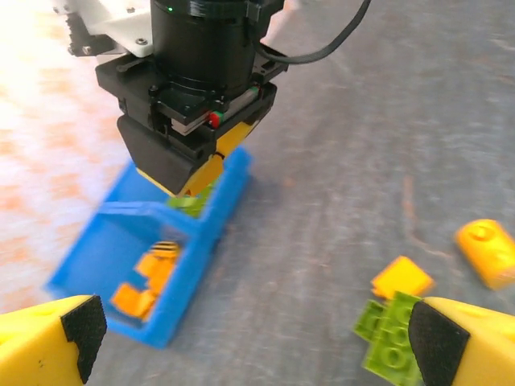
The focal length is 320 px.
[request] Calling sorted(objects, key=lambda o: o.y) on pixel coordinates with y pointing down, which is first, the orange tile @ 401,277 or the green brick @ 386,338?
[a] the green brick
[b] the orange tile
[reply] b
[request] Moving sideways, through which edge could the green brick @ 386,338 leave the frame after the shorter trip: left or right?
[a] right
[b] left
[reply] a
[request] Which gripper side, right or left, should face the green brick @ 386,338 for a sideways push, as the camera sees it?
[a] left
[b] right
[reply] b
